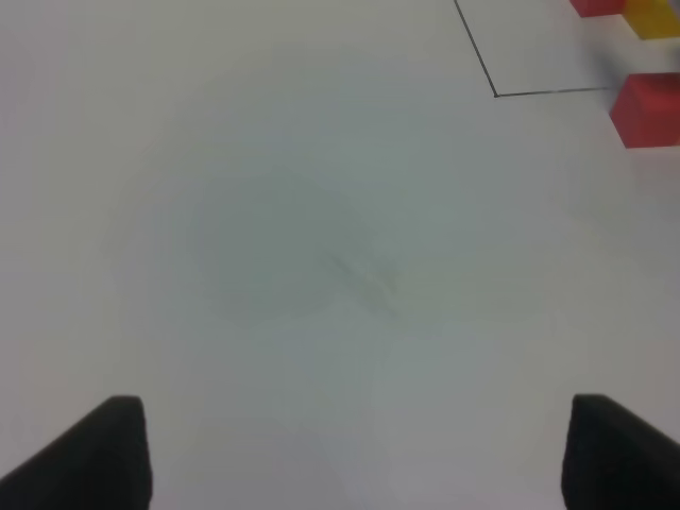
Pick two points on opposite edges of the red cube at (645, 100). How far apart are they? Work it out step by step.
True size ≈ 5.6 cm
Endpoints: (645, 74), (645, 147)
Size in the image = 147 - 74 = 73 px
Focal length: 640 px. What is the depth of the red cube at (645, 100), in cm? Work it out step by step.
Depth = focal length * true size / size in the image = 640 * 5.6 / 73 = 49.1 cm
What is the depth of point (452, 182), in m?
0.476
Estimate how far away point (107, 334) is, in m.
0.380
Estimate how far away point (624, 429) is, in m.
0.109
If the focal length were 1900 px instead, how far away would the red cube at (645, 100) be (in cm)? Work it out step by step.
Depth = focal length * true size / size in the image = 1900 * 5.6 / 73 = 145.8 cm
